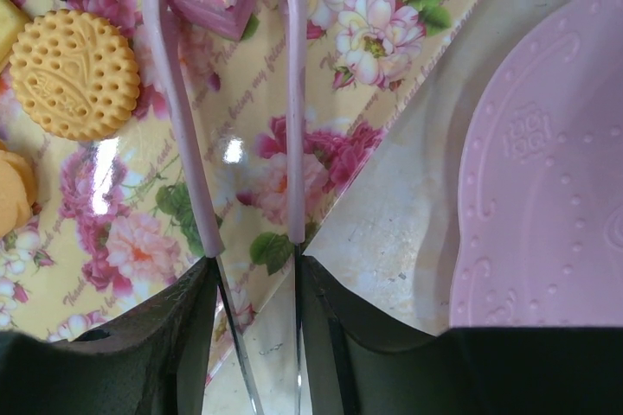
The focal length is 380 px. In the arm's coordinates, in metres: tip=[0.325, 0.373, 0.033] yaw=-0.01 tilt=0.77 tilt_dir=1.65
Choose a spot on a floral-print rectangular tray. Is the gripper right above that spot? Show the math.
Floral-print rectangular tray: pixel (107, 244)
Spot straight below the gripper: (260, 258)
Error right in the image ≈ -0.066 m
Error up in the image ≈ 0.004 m
Image right, in the arm's axes = (cos(yaw), sin(yaw)) = (cos(-0.01), sin(-0.01)) = (1.000, -0.010)
Image up, in the arm's axes = (-sin(yaw), cos(yaw)) = (0.010, 1.000)
Move = error right · image right + error up · image up = -0.066 · (1.000, -0.010) + 0.004 · (0.010, 1.000) = (-0.066, 0.005) m
New position = tip + move = (0.325, 0.373) + (-0.066, 0.005) = (0.259, 0.378) m
Distance to move = √((-0.066)² + 0.005²) = 0.066 m
Lined up (within 0.02 m)? 0.066 ≥ 0.02, so no
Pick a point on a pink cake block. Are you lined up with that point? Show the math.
Pink cake block: pixel (221, 16)
Spot straight below the gripper: (260, 258)
Error right in the image ≈ -0.012 m
Error up in the image ≈ 0.088 m
Image right, in the arm's axes = (cos(yaw), sin(yaw)) = (cos(-0.01), sin(-0.01)) = (1.000, -0.010)
Image up, in the arm's axes = (-sin(yaw), cos(yaw)) = (0.010, 1.000)
Move = error right · image right + error up · image up = -0.012 · (1.000, -0.010) + 0.088 · (0.010, 1.000) = (-0.011, 0.088) m
New position = tip + move = (0.325, 0.373) + (-0.011, 0.088) = (0.314, 0.461) m
Distance to move = √((-0.011)² + 0.088²) = 0.089 m
Lined up (within 0.02 m)? 0.089 ≥ 0.02, so no
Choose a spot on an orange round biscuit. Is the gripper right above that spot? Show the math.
Orange round biscuit: pixel (73, 71)
Spot straight below the gripper: (260, 258)
Error right in the image ≈ -0.067 m
Error up in the image ≈ 0.071 m
Image right, in the arm's axes = (cos(yaw), sin(yaw)) = (cos(-0.01), sin(-0.01)) = (1.000, -0.010)
Image up, in the arm's axes = (-sin(yaw), cos(yaw)) = (0.010, 1.000)
Move = error right · image right + error up · image up = -0.067 · (1.000, -0.010) + 0.071 · (0.010, 1.000) = (-0.066, 0.072) m
New position = tip + move = (0.325, 0.373) + (-0.066, 0.072) = (0.259, 0.445) m
Distance to move = √((-0.066)² + 0.072²) = 0.098 m
Lined up (within 0.02 m)? 0.098 ≥ 0.02, so no
